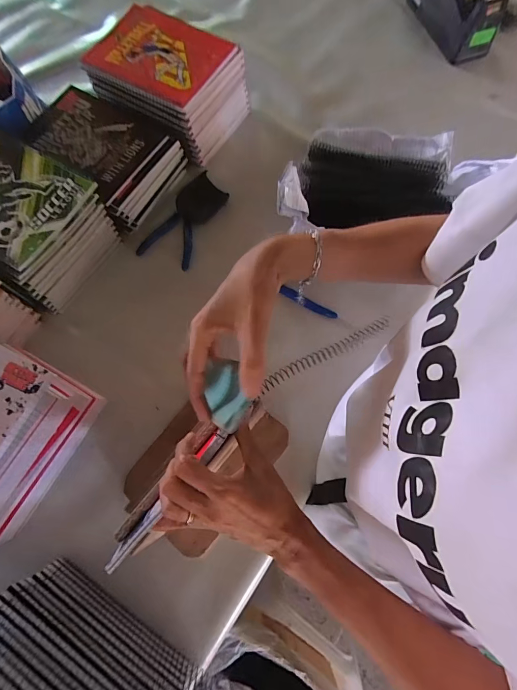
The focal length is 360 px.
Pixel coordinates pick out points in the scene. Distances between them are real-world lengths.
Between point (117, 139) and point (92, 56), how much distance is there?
0.13 m

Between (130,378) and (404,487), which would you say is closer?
(404,487)

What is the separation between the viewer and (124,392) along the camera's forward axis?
0.50m

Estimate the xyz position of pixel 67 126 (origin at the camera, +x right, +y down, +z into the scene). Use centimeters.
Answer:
(-28.4, -32.6, 53.0)

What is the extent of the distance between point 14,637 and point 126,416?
9.52 inches

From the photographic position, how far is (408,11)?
67.5 cm

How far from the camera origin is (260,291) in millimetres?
303

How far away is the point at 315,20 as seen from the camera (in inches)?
27.33

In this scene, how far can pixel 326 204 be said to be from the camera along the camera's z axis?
583 millimetres

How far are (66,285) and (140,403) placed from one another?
0.20 meters

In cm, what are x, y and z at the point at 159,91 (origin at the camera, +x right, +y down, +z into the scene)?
(-14.1, -36.2, 50.8)

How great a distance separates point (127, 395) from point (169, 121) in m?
0.41

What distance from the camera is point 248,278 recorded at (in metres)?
0.30

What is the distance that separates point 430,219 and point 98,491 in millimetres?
498

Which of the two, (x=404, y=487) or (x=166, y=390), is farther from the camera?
(x=166, y=390)

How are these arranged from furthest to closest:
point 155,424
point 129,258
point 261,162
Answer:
point 261,162, point 129,258, point 155,424

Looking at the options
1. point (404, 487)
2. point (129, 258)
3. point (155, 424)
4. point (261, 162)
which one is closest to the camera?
point (404, 487)

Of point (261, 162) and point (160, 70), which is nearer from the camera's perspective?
point (160, 70)

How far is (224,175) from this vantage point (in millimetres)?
617

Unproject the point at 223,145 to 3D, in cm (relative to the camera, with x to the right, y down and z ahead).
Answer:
(-6.1, -34.7, 61.9)

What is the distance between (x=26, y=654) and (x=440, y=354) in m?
0.41

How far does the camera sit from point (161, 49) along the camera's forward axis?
531 mm

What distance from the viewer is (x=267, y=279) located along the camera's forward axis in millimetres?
305
